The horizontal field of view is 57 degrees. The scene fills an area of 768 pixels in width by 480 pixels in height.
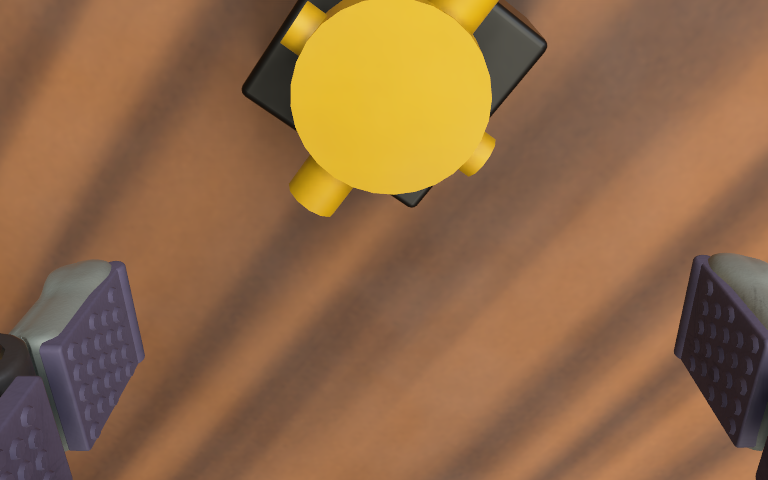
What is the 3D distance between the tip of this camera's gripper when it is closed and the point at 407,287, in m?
0.086

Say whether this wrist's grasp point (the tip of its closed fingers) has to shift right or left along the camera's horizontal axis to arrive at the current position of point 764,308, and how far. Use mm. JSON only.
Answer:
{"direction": "right", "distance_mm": 57}

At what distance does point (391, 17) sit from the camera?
134 mm

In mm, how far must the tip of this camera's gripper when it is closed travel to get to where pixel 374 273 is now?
84

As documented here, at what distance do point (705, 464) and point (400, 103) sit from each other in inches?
7.73

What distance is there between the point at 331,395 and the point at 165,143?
0.102 metres

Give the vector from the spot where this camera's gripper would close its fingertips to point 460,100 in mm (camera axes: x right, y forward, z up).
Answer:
(11, 1, 40)

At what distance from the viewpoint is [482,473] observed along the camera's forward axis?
26.2cm

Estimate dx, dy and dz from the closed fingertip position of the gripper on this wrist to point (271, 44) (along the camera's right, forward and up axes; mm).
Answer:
(-30, 22, 57)

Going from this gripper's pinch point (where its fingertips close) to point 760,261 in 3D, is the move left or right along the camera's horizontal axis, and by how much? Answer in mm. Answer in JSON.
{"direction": "right", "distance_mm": 64}

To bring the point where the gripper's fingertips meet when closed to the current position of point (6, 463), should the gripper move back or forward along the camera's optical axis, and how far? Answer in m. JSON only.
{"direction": "back", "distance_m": 0.044}

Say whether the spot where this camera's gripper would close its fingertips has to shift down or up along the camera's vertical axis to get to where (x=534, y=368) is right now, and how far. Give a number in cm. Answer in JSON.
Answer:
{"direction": "down", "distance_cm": 3.1}

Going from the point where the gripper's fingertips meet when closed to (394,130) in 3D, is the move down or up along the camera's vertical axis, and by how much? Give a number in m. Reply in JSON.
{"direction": "up", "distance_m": 0.035}

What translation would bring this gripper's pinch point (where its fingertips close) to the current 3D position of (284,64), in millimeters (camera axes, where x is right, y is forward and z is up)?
(-27, 24, 53)

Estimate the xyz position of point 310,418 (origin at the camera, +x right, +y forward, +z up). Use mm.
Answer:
(-26, 251, -63)

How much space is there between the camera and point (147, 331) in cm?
23.5

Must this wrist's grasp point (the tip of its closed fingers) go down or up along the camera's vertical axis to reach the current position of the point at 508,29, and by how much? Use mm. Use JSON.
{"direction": "up", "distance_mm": 60}

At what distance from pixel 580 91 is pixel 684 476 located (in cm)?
15.5

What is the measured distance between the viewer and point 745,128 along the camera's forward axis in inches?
7.85

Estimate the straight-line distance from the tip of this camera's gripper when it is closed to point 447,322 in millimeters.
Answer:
95
